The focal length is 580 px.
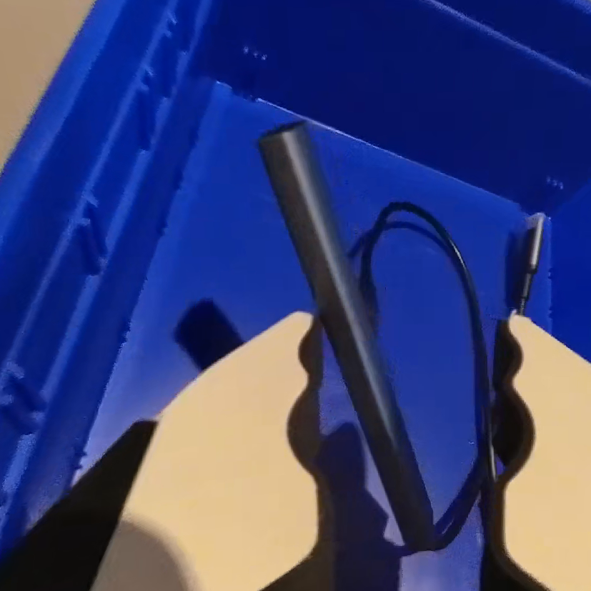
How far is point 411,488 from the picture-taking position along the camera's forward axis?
142 mm

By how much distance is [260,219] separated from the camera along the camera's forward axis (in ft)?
0.856

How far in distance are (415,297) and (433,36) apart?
0.109 meters

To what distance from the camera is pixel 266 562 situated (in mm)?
68

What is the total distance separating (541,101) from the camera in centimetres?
25.1

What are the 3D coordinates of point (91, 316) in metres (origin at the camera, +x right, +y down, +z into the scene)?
(-0.054, 0.008, 0.177)

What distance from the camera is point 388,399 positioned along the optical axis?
0.140m

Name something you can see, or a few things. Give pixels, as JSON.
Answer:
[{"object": "blue bin", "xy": [139, 146]}]

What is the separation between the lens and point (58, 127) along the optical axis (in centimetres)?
13.6

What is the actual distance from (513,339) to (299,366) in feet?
0.137

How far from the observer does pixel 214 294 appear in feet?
0.786

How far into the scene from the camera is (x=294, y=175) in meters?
0.131

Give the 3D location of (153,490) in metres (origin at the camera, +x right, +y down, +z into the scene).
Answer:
(-0.018, 0.027, 0.081)

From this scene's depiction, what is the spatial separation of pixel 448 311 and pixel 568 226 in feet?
0.282
